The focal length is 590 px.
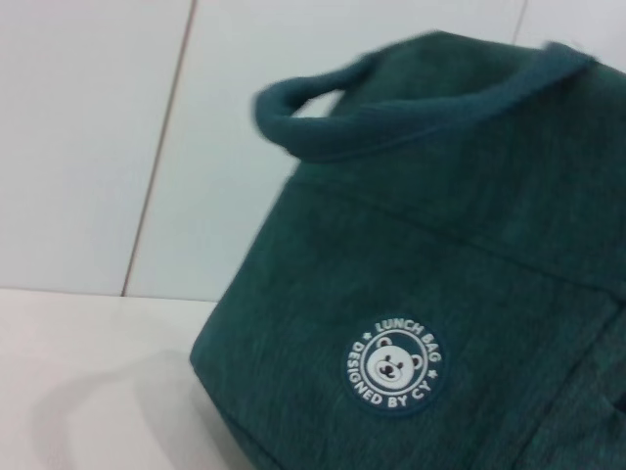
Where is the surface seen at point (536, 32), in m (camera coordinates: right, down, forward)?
(0.261, -0.234, 0.685)

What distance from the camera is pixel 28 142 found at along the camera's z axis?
0.395 m

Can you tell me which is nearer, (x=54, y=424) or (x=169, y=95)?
(x=54, y=424)

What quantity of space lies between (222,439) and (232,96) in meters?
0.278

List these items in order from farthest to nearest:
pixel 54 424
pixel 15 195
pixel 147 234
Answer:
pixel 147 234 > pixel 15 195 > pixel 54 424

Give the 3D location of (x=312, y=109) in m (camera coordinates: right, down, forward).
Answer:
(0.005, -0.115, 0.530)

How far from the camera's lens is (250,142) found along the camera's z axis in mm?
501

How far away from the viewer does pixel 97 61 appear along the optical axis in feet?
1.333

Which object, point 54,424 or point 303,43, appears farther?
point 303,43

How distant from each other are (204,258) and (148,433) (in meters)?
0.233

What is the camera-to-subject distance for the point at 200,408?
0.328 metres

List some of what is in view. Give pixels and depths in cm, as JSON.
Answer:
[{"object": "white panelled wall", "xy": [87, 137], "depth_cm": 41.7}]

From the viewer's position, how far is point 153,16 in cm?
42.0

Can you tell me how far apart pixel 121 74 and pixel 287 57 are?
0.465 feet

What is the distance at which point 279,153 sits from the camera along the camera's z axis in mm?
521

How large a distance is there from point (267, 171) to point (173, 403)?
0.248 m

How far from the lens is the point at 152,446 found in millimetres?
277

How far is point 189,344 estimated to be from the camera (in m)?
0.418
